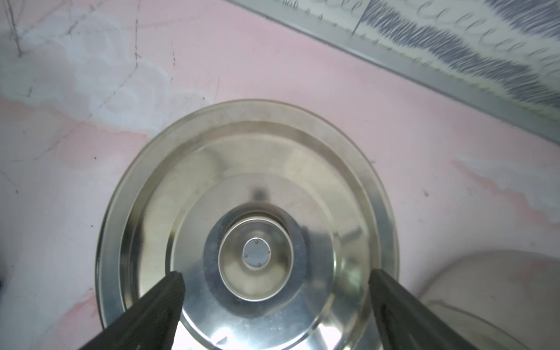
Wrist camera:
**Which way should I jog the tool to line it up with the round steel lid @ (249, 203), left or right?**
Left

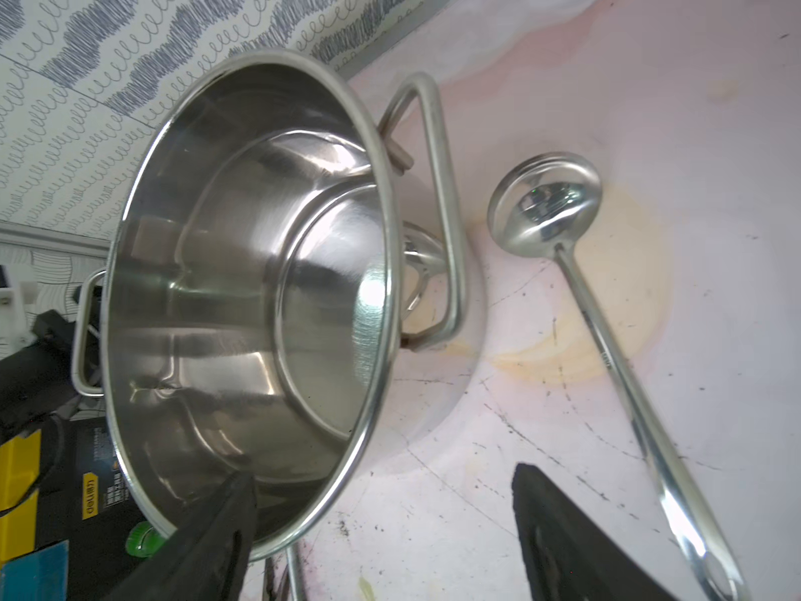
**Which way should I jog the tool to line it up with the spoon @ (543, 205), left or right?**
Right

